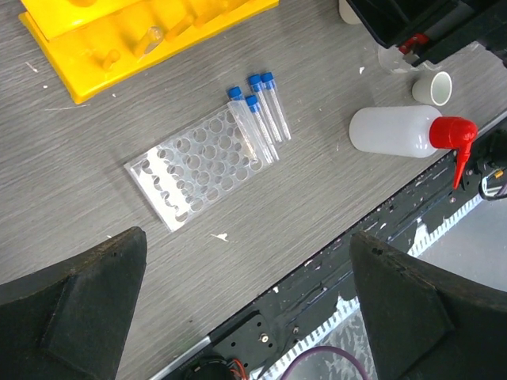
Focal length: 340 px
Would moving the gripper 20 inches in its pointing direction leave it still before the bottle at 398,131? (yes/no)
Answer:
no
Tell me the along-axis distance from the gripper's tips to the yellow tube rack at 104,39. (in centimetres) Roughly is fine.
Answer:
21 centimetres
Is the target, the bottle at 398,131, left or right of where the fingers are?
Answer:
right
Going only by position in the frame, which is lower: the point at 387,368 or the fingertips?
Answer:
the point at 387,368
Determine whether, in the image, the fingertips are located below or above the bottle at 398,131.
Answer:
below
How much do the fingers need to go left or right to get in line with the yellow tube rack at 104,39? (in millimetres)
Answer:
left by 125 millimetres
